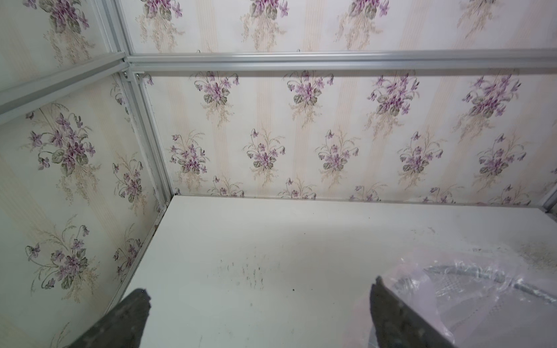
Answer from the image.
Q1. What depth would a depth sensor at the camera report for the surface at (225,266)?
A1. 0.519 m.

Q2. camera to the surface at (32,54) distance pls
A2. 0.296 m.

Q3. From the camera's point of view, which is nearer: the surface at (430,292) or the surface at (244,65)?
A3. The surface at (430,292).

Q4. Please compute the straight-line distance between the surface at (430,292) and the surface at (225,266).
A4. 0.411 m.

